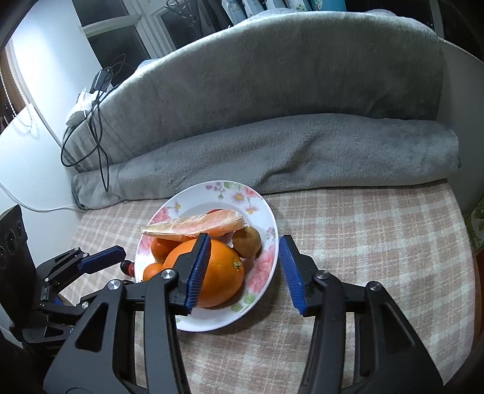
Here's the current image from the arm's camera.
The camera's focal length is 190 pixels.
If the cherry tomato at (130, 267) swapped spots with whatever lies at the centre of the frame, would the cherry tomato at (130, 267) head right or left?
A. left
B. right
B. right
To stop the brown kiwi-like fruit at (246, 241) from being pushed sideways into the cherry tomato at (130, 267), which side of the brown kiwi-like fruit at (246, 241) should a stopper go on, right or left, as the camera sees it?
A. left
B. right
A. left
